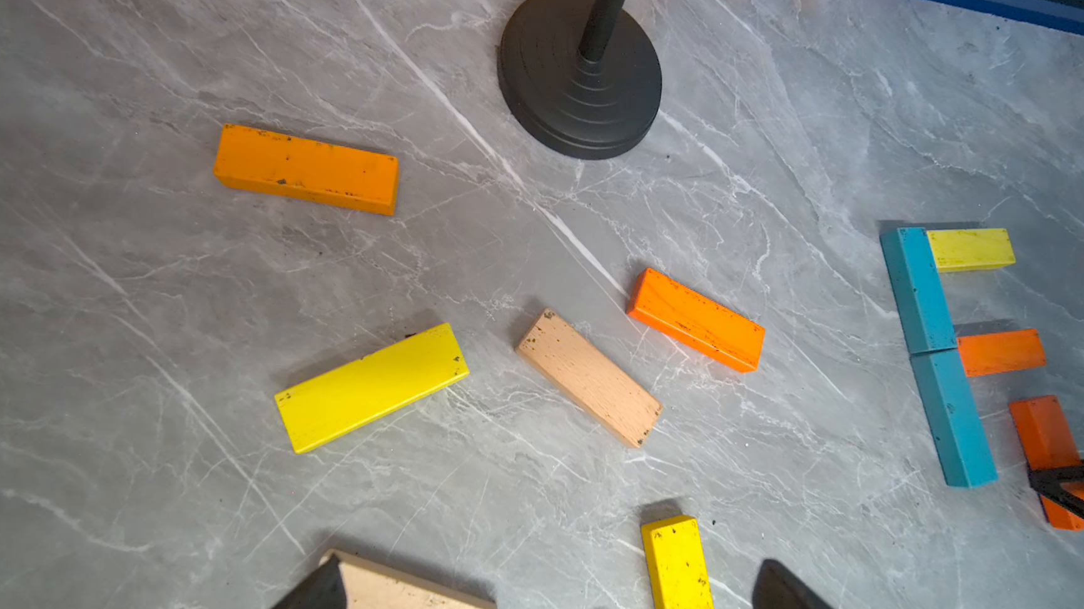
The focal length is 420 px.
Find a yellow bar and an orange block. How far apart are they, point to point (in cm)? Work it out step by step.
Yellow bar: at (351, 396), depth ~ 20.9 cm
Orange block: at (685, 315), depth ~ 26.3 cm
Difference in the image plane ~ 18.7 cm
Depth difference = 26.3 - 20.9 = 5.4 cm
Straight-line distance = sqrt(difference in the image plane**2 + depth difference**2) = sqrt(18.7**2 + 5.4**2) = 19.5 cm
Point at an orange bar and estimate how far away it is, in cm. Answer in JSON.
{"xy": [997, 351], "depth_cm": 32.2}
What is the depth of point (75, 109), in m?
0.217
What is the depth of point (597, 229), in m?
0.276
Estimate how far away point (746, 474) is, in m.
0.269
